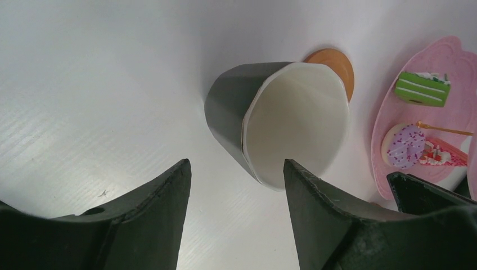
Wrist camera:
<question>Which of the green layer cake or the sprinkled doughnut has the larger y coordinate if y increases upward in the image? Answer in JSON.</question>
<answer>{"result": "the green layer cake"}</answer>
<question>If the image were cropped to keep only x >= width / 2, would the sprinkled doughnut be cut out? Answer in JSON.</question>
<answer>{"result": "no"}</answer>
<question>Reading the image line by line, starting at the top like a page of text, which of the green layer cake or the sprinkled doughnut comes earlier? Answer in JSON.</question>
<answer>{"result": "the green layer cake"}</answer>
